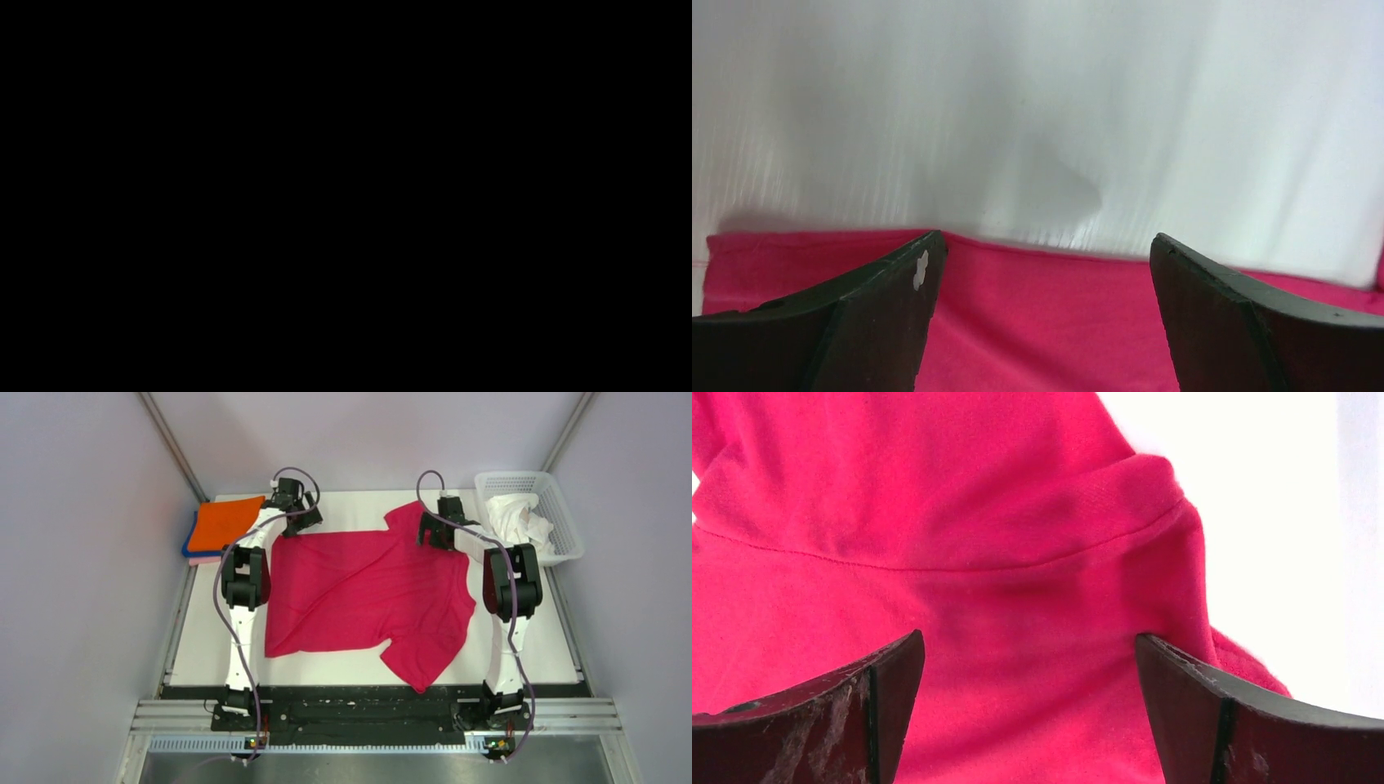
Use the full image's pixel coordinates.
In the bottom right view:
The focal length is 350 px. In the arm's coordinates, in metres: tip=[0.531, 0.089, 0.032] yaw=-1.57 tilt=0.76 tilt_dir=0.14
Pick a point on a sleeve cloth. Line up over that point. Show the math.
Sleeve cloth: at (1018, 555)
Spot straight below the gripper: (1031, 634)
Error right in the image ≈ -0.005 m
Error up in the image ≈ 0.035 m
Image right, in the arm's axes = (cos(yaw), sin(yaw)) = (cos(-1.57), sin(-1.57)) = (0.001, -1.000)
Image up, in the arm's axes = (-sin(yaw), cos(yaw)) = (1.000, 0.001)
Move = error right * image right + error up * image up = -0.005 * (0.001, -1.000) + 0.035 * (1.000, 0.001) = (0.035, 0.005) m
New position = tip + move = (0.531, 0.089) + (0.035, 0.005) = (0.566, 0.094) m
Distance to move = sqrt(0.035^2 + 0.005^2) = 0.035 m
Lined up to begin with (within 0.02 m)? 0.035 >= 0.02, so no
